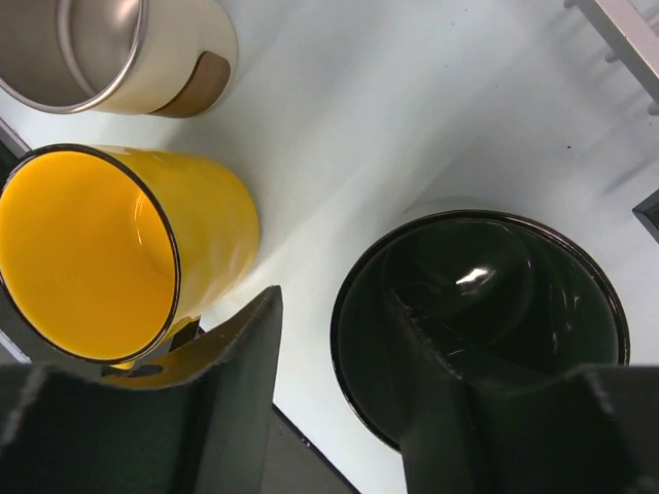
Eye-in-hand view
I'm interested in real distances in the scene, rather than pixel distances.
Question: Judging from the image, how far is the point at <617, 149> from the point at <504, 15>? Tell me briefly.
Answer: Around 7.9 cm, point to point.

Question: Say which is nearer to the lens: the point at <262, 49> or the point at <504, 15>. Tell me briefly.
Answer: The point at <504, 15> sits closer.

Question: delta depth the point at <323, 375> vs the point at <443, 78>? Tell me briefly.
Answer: 4.9 cm farther.

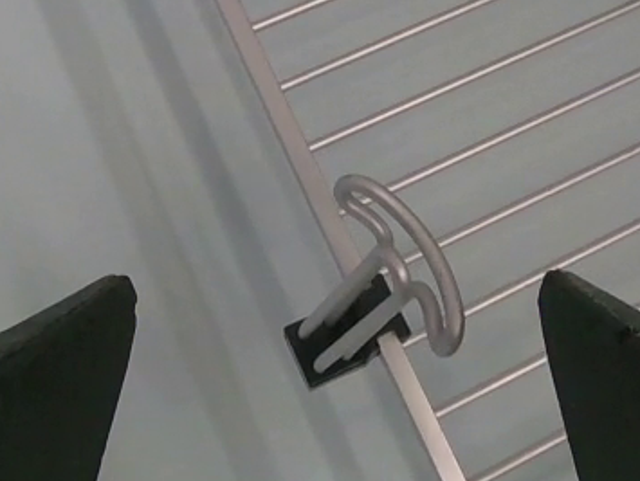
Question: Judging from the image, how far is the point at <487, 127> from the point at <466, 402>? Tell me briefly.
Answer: Around 10.7 cm, point to point.

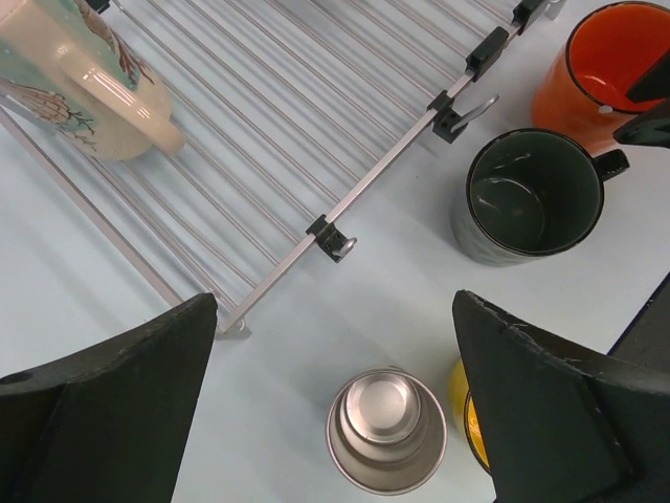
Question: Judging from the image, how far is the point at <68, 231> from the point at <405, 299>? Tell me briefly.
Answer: Around 32.5 cm, point to point.

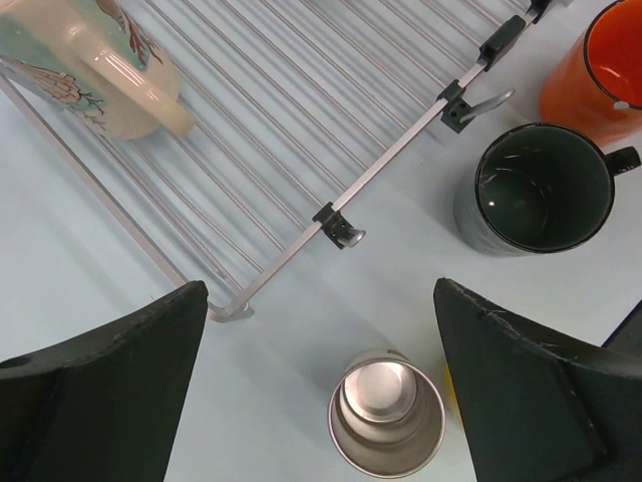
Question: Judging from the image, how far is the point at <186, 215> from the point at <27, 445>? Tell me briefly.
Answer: Around 31.9 cm, point to point.

